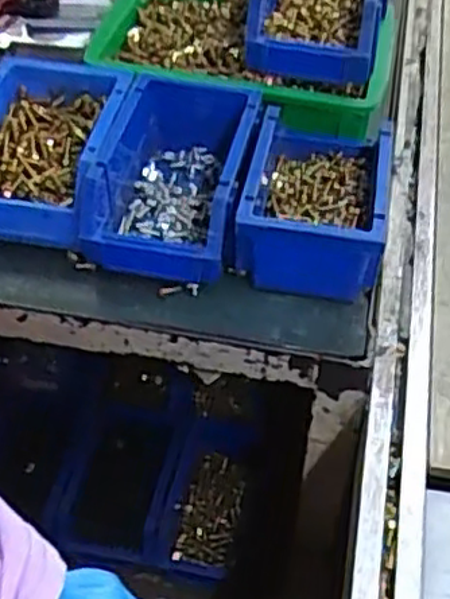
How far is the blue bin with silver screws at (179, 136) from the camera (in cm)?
61.8
